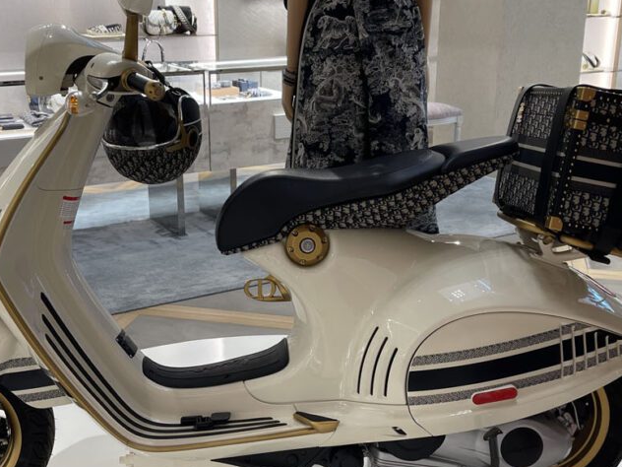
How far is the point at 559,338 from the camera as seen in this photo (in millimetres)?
1613

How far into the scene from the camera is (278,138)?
4267mm

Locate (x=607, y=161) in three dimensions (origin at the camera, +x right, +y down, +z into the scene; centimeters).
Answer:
(53, -13, 155)

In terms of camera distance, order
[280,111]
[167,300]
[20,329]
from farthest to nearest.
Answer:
[280,111] → [167,300] → [20,329]

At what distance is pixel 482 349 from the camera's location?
5.23 ft

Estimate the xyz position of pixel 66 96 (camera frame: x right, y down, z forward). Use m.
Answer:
(-0.45, -0.25, 1.58)

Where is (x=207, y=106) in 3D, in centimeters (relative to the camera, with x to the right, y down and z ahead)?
(-49, -59, 400)

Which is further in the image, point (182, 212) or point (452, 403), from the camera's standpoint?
point (182, 212)

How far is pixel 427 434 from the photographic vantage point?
1.62 meters

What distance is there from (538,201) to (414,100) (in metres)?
0.69

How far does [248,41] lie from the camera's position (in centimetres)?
606

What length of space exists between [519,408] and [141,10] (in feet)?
3.31

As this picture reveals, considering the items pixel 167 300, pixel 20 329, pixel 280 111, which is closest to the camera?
pixel 20 329

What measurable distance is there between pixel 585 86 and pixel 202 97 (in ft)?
8.70

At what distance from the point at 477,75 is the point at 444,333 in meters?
4.22

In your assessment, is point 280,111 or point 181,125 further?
point 280,111

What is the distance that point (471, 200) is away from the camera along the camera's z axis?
490 centimetres

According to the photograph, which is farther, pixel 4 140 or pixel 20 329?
pixel 4 140

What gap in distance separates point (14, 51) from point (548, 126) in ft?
15.1

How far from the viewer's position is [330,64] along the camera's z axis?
7.17 feet

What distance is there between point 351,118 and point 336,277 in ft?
2.30

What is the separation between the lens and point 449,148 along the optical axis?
66.3 inches

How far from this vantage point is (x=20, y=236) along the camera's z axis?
61.7 inches
